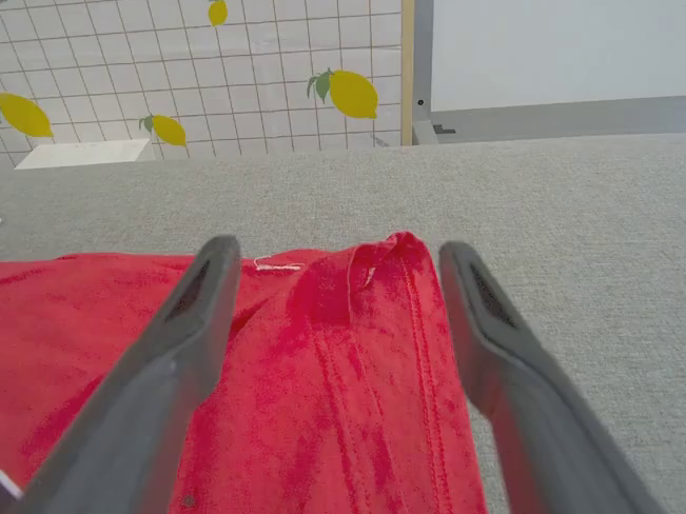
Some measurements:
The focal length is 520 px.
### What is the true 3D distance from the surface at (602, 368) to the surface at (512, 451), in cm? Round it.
Going straight from the surface at (602, 368) to the surface at (512, 451) covers 17 cm.

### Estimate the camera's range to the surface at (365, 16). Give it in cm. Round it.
Along the camera's viewing axis, the surface at (365, 16) is 79 cm out.

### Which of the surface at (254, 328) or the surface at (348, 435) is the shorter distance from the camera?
Looking at the surface at (254, 328) and the surface at (348, 435), what sits nearer the lens is the surface at (348, 435).

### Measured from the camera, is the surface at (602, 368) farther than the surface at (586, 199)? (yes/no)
no

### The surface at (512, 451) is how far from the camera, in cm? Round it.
The camera depth at the surface at (512, 451) is 8 cm.

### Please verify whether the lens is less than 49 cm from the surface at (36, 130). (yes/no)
no

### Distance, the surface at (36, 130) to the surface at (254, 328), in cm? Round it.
distance from the surface at (36, 130) to the surface at (254, 328) is roughly 91 cm

